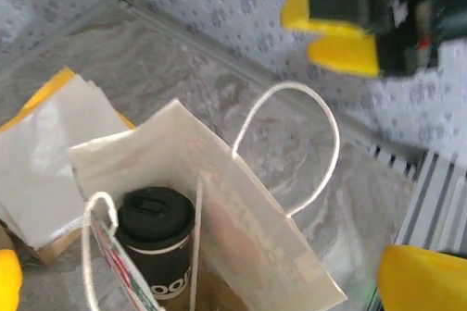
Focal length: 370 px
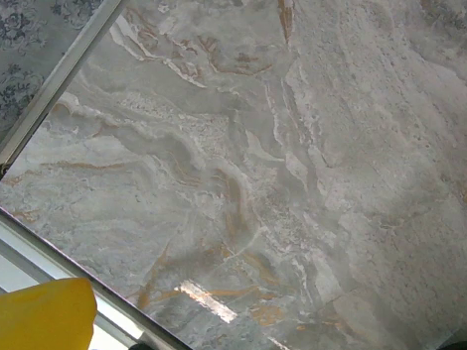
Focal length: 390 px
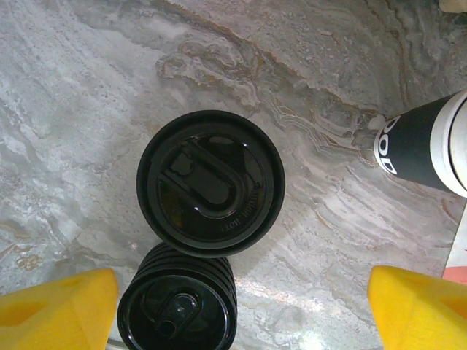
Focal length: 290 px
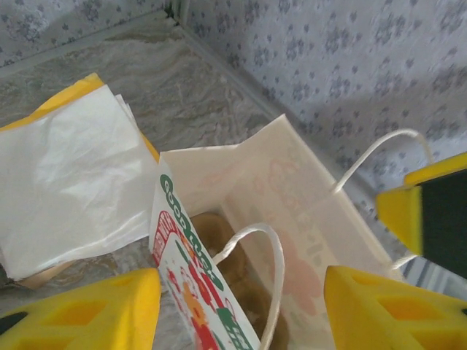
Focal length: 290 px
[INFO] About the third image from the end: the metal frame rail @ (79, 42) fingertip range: 340 mm
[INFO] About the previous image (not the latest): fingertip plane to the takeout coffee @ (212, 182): 73 mm
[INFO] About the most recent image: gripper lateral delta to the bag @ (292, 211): 51 mm right
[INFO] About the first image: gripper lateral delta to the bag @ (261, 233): 60 mm right
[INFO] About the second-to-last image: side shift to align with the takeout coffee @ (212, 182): 16 mm left
